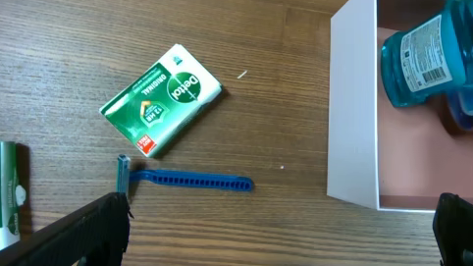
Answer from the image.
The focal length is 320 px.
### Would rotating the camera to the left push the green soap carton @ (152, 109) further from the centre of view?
no

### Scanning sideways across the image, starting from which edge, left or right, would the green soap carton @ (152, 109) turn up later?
right

